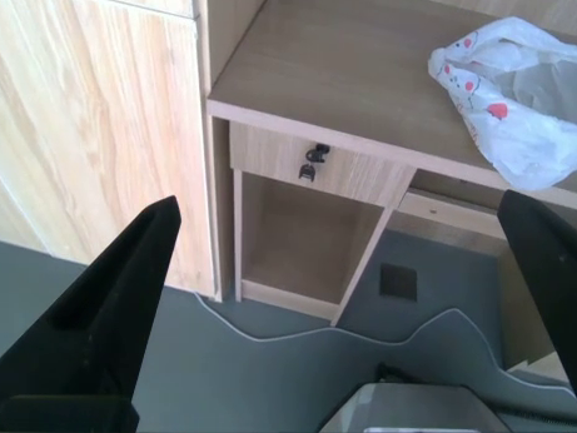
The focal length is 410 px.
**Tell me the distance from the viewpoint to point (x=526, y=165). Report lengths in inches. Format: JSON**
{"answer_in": 20.6}

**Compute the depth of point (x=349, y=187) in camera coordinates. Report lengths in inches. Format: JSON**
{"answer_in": 26.2}

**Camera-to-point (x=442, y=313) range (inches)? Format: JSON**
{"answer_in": 46.2}

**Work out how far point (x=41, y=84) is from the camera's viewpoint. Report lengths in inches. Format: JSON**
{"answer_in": 24.8}

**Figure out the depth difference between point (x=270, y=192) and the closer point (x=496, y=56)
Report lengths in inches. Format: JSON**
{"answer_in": 20.6}

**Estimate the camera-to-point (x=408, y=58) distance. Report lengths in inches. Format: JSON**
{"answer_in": 27.7}

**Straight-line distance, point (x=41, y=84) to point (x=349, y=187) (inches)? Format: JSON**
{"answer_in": 19.8}

